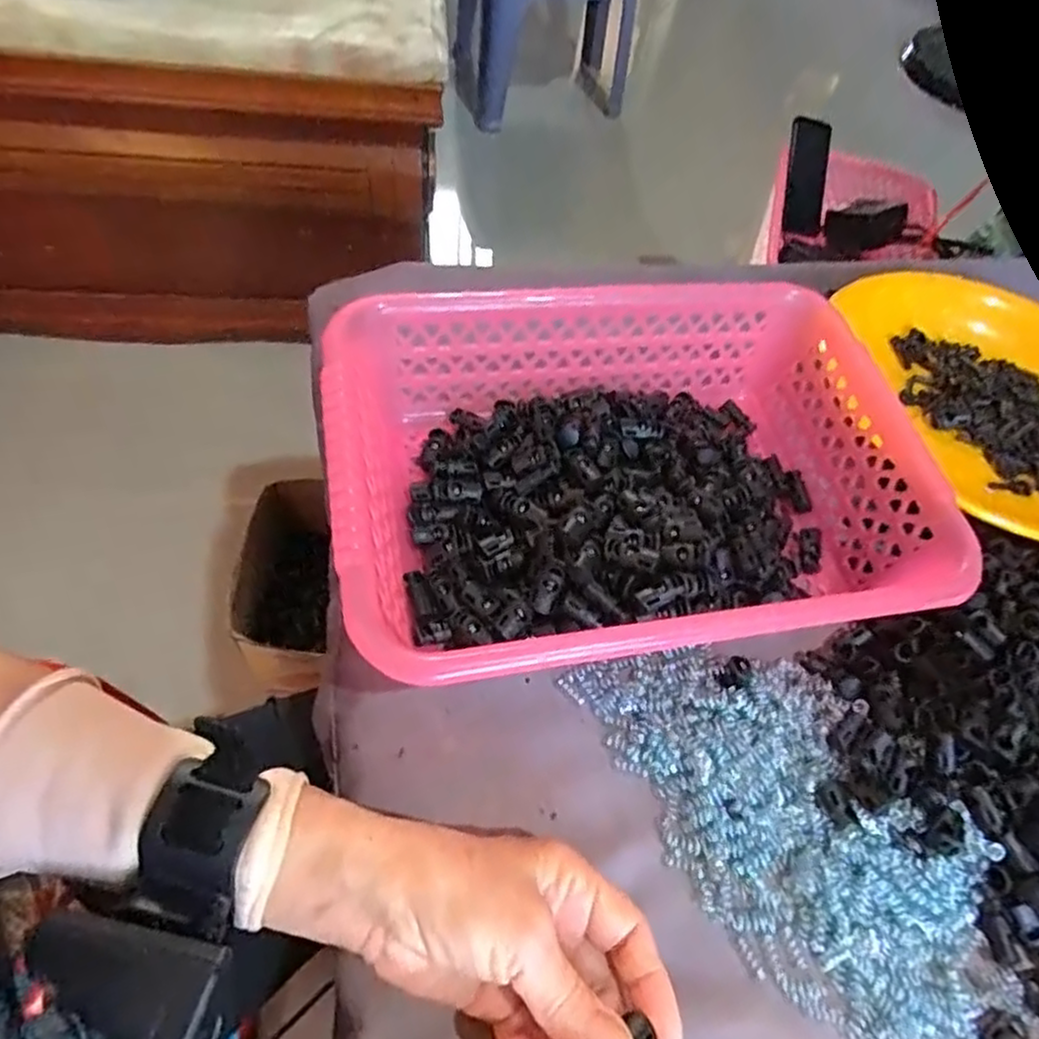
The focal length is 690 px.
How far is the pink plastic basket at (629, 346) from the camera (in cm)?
37.5
